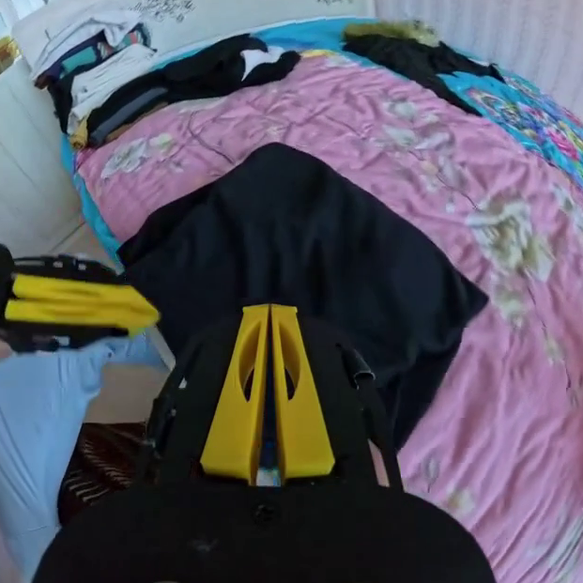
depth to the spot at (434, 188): 366 mm
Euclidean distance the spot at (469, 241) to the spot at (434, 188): 103 mm
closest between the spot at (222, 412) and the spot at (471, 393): The spot at (222, 412)
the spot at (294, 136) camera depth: 409 mm
